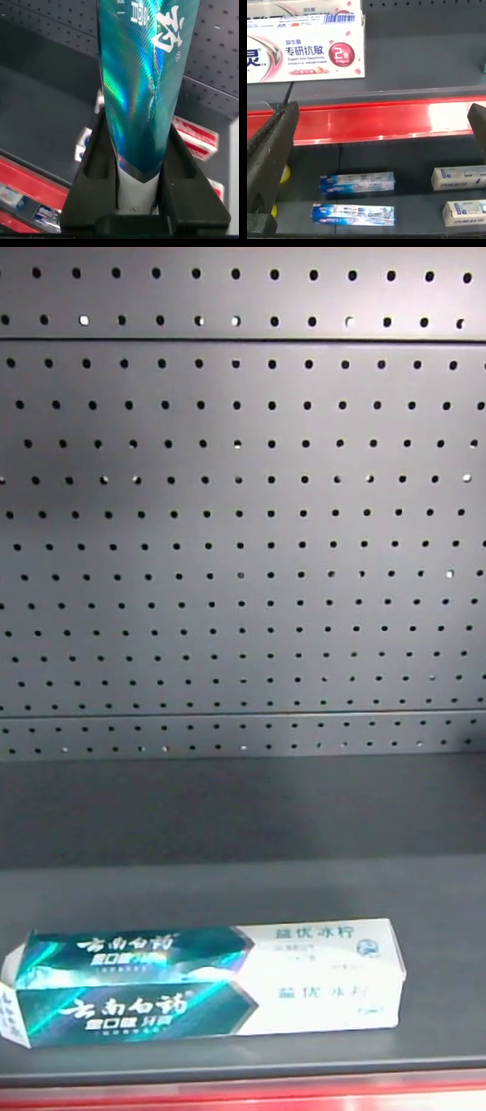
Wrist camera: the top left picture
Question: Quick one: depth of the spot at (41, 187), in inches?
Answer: 11.8 in.

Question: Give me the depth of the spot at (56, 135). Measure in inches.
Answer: 13.6 in.

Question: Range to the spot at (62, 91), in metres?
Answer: 0.409 m.

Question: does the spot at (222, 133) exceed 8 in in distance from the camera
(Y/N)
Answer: Y.

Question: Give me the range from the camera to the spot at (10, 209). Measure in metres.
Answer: 0.616 m.

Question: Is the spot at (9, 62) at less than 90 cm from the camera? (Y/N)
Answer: Y.

